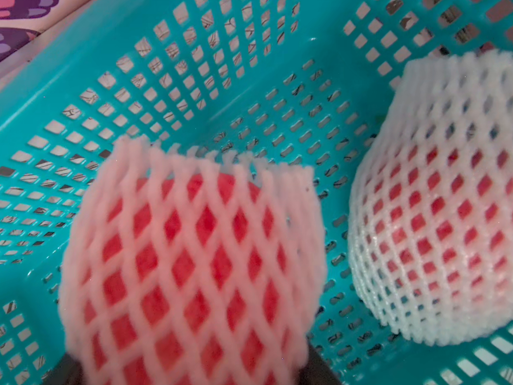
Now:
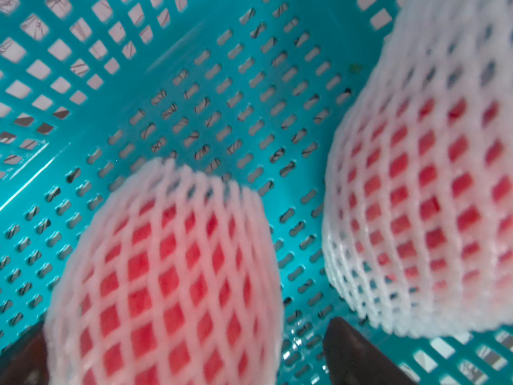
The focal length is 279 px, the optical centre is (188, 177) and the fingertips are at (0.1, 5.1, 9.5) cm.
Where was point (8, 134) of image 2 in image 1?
[94, 163]
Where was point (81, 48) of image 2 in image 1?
[149, 105]
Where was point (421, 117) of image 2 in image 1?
[429, 160]
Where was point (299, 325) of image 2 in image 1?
[331, 333]
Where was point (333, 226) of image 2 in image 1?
[354, 241]
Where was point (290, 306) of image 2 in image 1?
[322, 315]
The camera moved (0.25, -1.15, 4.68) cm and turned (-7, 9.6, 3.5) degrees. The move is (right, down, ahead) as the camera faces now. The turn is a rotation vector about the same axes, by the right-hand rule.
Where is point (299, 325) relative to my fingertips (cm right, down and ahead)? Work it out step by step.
Same point in image 1: (331, 333)
Lens distortion: small
With the camera's turn undone = (331, 333) rotated by (7, -9.6, -3.5) degrees = (277, 276)
Shift in y = 276 - 325 = -49 px
Pixels from centre = 276 - 177 = 99 px
Depth = (focal length * move down - pixels from centre * move ahead) / shift = (279 * (-1.15) - 99 * 4.68) / (-49) = (-320.85 - 463.32) / (-49) = -784.17 / (-49) = 16.0 cm
Right of the camera ≈ 6.4 cm
Down from the camera ≈ 7.9 cm
From the fingertips = (right, down, depth) - fingertips = (6.4, 7.9, 16.0) - (0.1, 5.1, 9.5) = (6.3, 2.8, 6.5) cm
Would the fingertips close on that exact spot? no
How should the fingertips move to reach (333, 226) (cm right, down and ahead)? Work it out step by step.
Same point in image 1: (354, 241)
Lens distortion: small
With the camera's turn undone = (354, 241) rotated by (7, -9.6, -3.5) degrees = (296, 194)
Shift in x = 296 - 333 = -37 px
Pixels from centre = 296 - 188 = 108 px
Depth = (focal length * move right - pixels from centre * move ahead) / shift = (279 * 0.25 - 108 * 4.68) / (-37) = (69.75 - 505.44) / (-37) = -435.69 / (-37) = 11.8 cm
Right of the camera ≈ 6.2 cm
Down from the camera ≈ 1.9 cm
From the fingertips = (right, down, depth) - fingertips = (6.2, 1.9, 11.8) - (0.1, 5.1, 9.5) = (6.1, -3.2, 2.3) cm
Would the fingertips close on that exact spot? no
